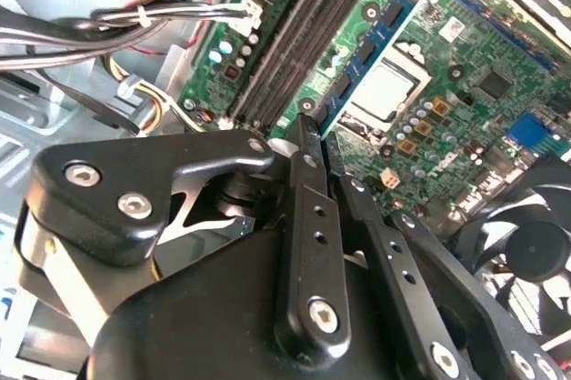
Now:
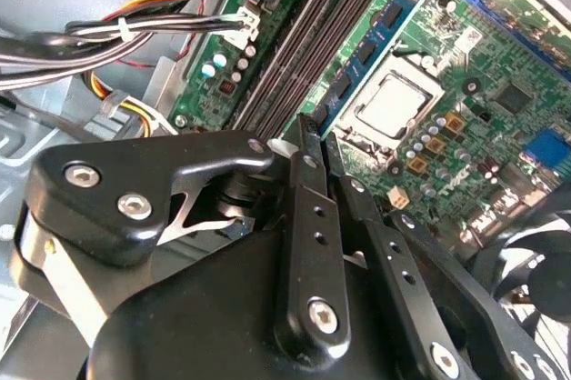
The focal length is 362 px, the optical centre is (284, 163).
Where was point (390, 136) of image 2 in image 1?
[382, 119]
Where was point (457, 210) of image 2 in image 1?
[446, 191]
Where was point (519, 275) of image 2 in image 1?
[498, 245]
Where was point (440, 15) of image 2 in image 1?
[425, 6]
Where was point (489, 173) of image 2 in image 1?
[474, 154]
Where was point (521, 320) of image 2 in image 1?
[500, 287]
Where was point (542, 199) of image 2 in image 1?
[519, 176]
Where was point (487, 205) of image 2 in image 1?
[474, 187]
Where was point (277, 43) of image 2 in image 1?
[277, 31]
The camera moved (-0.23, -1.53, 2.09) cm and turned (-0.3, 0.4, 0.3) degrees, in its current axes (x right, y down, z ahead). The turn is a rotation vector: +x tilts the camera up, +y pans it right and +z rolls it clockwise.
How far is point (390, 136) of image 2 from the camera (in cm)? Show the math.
Same point in image 1: (382, 119)
Lens distortion: small
Without the rotation = (382, 119) rotated by (0.3, -0.4, -0.3) degrees = (379, 117)
Parallax in y = 117 - 136 = -19 px
Pixels from centre = 117 - 163 = -46 px
Depth = (focal length * move down - pixels from centre * move ahead) / parallax = (362 * (-1.53) - (-46) * 2.09) / (-19) = (-553.86 - (-96.14)) / (-19) = -457.72 / (-19) = 24.1 cm
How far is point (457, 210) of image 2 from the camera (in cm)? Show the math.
Same point in image 1: (446, 191)
Lens distortion: small
Without the rotation = (446, 191) rotated by (0.3, -0.4, -0.3) degrees = (443, 188)
Parallax in y = 188 - 210 = -22 px
Pixels from centre = 188 - 163 = 25 px
Depth = (focal length * move down - pixels from centre * move ahead) / parallax = (362 * (-1.53) - 25 * 2.09) / (-22) = (-553.86 - 52.25) / (-22) = -606.11 / (-22) = 27.6 cm
